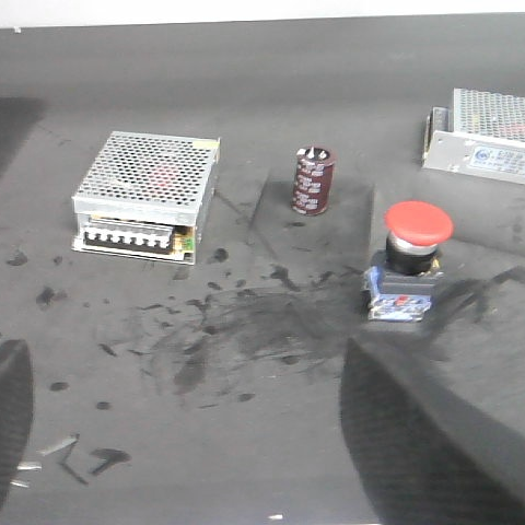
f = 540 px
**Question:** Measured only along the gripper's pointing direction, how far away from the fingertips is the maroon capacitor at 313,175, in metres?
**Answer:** 0.316 metres from the fingertips.

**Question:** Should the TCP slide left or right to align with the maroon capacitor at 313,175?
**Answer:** Right for the maroon capacitor at 313,175.

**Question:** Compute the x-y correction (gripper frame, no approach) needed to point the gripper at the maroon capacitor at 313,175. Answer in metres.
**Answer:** You'd move 0.104 metres right and 0.040 metres down.

